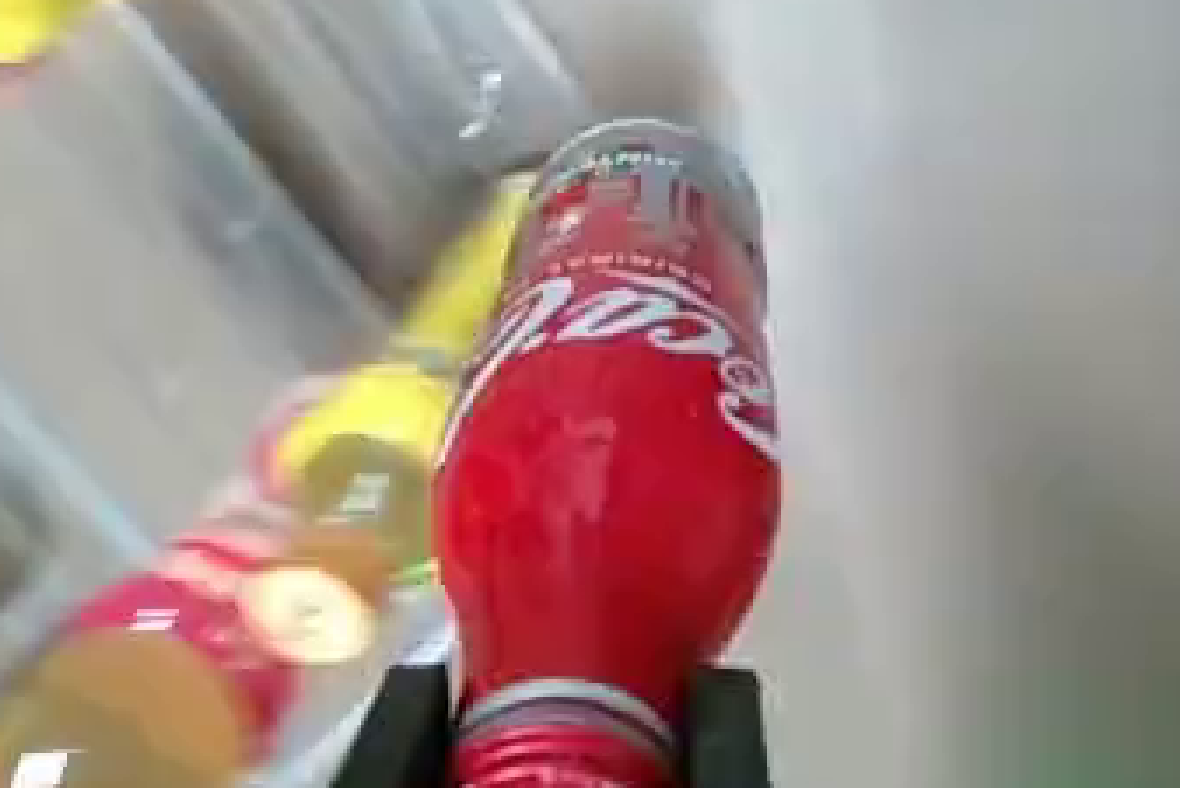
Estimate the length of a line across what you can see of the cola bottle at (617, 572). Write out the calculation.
Actual span ≈ 4.2 cm
Opposite edges: (438, 570), (763, 575)
Apparent span = sqrt((763 - 438)^2 + (575 - 570)^2) = 325 px
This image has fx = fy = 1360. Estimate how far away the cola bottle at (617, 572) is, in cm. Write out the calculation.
Distance from the camera = focal length * actual span / apparent span = 1360 * 4.2 / 325 = 17.6 cm
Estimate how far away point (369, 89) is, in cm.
50.3
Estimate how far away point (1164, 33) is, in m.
0.422
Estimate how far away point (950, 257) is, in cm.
47.7
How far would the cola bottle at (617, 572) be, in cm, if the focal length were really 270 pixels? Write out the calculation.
Distance from the camera = focal length * actual span / apparent span = 270 * 4.2 / 325 = 3.5 cm
